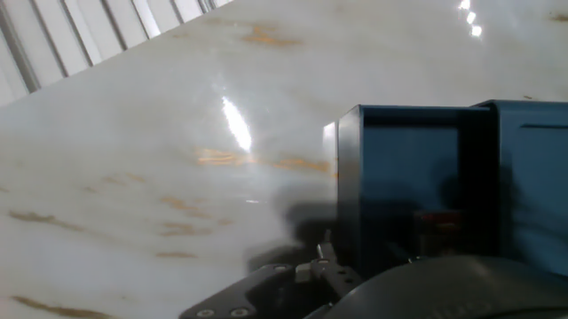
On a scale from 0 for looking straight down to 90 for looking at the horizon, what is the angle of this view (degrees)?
4 degrees.

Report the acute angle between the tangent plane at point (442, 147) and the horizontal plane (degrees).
3 degrees.

